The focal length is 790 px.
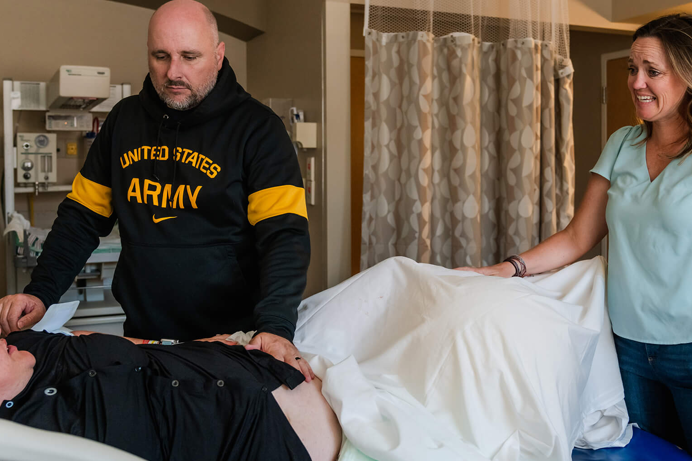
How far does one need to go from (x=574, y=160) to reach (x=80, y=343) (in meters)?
3.40

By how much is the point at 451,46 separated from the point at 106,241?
1742mm

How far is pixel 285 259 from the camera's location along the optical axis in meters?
1.76

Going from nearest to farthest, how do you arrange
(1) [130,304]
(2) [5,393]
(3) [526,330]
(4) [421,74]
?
(2) [5,393] → (3) [526,330] → (1) [130,304] → (4) [421,74]

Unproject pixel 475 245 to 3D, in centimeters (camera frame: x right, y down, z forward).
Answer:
(58, 7, 354)

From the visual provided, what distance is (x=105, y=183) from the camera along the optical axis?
204cm

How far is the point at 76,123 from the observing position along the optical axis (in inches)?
157

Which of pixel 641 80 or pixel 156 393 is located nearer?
pixel 156 393

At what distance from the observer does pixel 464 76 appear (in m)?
3.47

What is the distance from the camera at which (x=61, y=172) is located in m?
4.34

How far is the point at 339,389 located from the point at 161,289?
25.5 inches

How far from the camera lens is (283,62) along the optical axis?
405cm

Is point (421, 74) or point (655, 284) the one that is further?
point (421, 74)

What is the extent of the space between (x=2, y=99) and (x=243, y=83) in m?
1.28

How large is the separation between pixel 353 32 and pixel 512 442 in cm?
329

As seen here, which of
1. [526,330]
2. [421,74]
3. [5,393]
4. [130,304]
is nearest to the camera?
[5,393]

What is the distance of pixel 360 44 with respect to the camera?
452 centimetres

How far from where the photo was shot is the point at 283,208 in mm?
1850

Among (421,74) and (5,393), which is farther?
(421,74)

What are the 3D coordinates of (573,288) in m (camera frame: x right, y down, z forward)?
(0.54, 0.14, 1.86)

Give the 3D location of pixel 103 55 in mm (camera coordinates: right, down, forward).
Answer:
(-1303, -942, 4375)

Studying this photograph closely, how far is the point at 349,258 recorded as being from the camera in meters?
3.61

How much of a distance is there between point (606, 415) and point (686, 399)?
0.20 m
